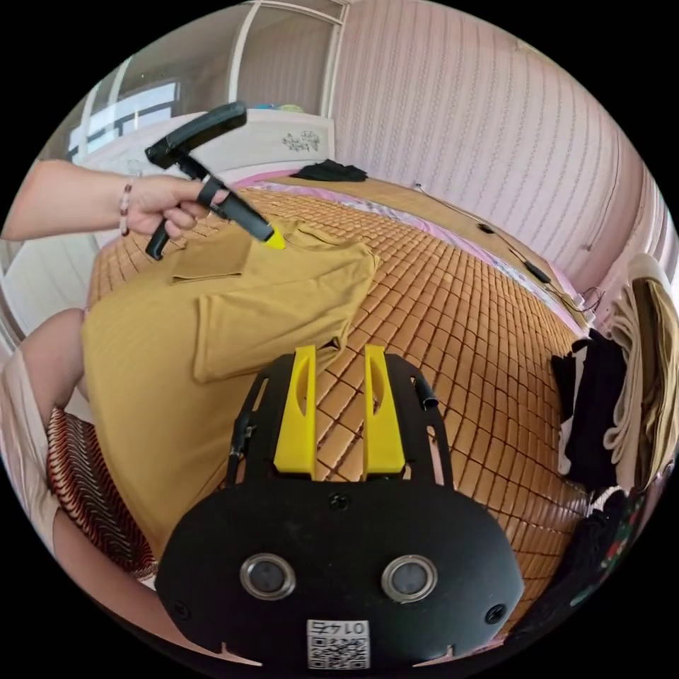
Is the spot at pixel (335, 342) less than 40 centimeters out from the lens? Write 1 for yes and 0 for no.
1
Work out how far the spot at pixel (303, 501) is from the camera's viewpoint.
4.3 centimeters
Can you tell if the spot at pixel (271, 262) is more than 20 centimeters away from the camera? Write 1 for yes and 0 for no.
1
Say the depth of the spot at pixel (337, 328).
24.7 centimeters
